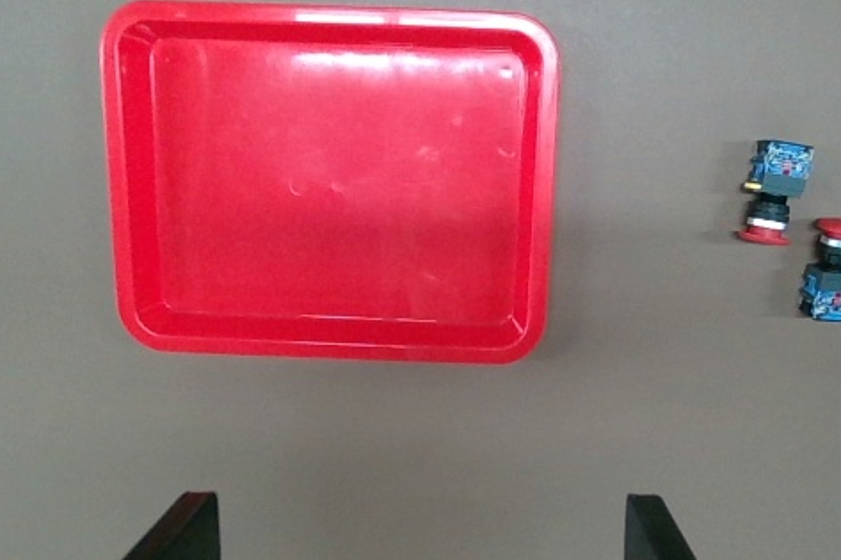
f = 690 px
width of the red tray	33 centimetres
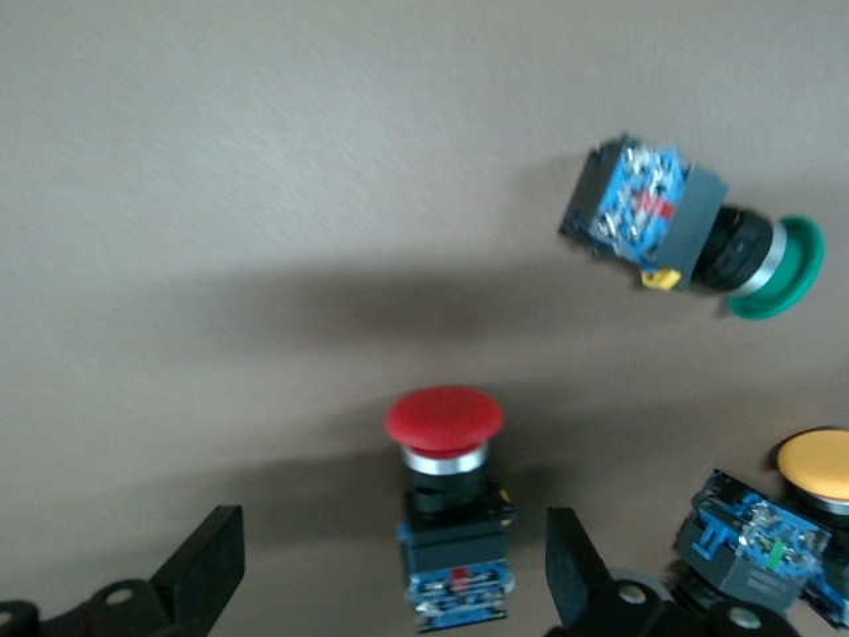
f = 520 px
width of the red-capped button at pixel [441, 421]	4 centimetres
